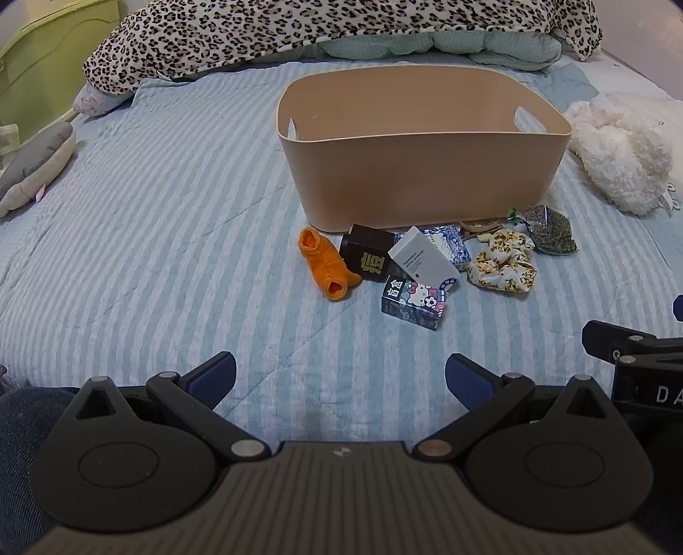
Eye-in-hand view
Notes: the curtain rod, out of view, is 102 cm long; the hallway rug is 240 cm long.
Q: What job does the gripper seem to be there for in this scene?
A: It seems to be tidying small items on the bed into the bin.
Q: Need depth of point (303, 387) from the camera. A rough figure will do.
A: About 238mm.
Q: How far from the camera would you say the black box at (367, 256) is? A rough figure will do.
A: About 269mm.
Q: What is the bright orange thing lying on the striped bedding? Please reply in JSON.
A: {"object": "small orange sock"}
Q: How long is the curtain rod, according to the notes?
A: 102 cm
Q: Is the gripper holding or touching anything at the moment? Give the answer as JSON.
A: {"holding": null, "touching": null}
